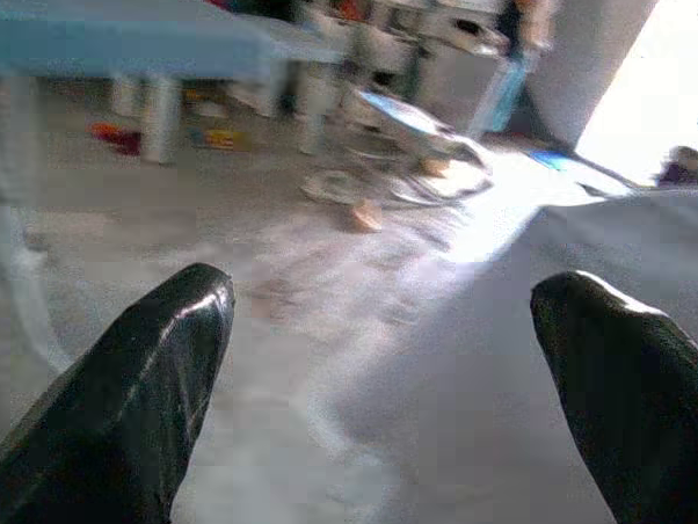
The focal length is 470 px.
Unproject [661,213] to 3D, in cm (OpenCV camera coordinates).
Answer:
(17.9, -2.8, 26.7)

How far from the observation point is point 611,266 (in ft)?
0.902

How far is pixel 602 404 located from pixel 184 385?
0.069 m

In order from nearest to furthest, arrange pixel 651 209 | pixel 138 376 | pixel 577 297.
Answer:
pixel 138 376 < pixel 577 297 < pixel 651 209

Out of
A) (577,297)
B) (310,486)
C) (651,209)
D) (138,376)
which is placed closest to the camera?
(138,376)

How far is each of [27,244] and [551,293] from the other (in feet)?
4.322

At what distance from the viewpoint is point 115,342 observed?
0.219ft

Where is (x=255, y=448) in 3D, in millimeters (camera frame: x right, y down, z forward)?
(-166, 331, 832)

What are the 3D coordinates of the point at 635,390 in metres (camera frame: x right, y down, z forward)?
(0.043, 0.019, 0.070)

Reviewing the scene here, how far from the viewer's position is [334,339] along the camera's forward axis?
42.15 inches

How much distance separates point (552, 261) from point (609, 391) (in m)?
0.213

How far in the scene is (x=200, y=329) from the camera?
8.1cm

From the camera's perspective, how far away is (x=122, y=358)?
2.52 inches

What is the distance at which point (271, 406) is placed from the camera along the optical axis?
0.895 meters

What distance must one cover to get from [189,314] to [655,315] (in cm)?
7.6

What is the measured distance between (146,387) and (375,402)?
292 millimetres

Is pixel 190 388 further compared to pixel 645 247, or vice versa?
pixel 645 247

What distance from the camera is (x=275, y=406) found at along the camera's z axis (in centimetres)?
89.7

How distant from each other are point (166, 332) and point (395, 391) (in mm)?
280

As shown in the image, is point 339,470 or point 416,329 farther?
point 339,470

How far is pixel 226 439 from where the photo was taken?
832 millimetres

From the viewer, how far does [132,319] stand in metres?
0.071

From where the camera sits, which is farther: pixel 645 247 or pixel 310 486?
pixel 310 486
